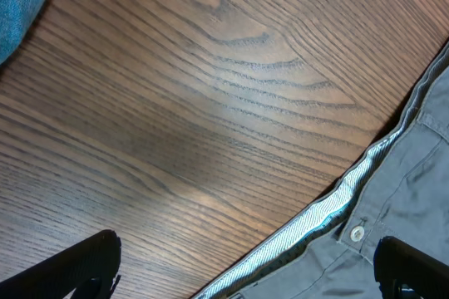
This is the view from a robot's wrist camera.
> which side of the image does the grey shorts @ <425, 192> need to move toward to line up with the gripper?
Left
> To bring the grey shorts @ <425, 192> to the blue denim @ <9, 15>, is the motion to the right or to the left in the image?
Left
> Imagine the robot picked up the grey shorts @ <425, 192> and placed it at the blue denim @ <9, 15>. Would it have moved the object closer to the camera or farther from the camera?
Closer
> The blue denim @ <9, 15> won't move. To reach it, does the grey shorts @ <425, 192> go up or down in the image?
Up
